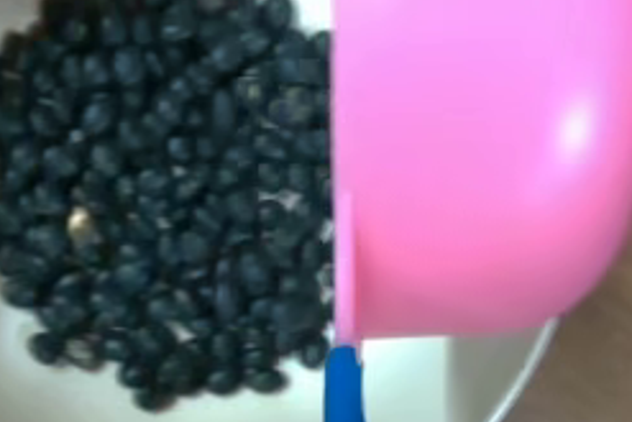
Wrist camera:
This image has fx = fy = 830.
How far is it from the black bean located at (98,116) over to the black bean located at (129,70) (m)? 0.014 metres
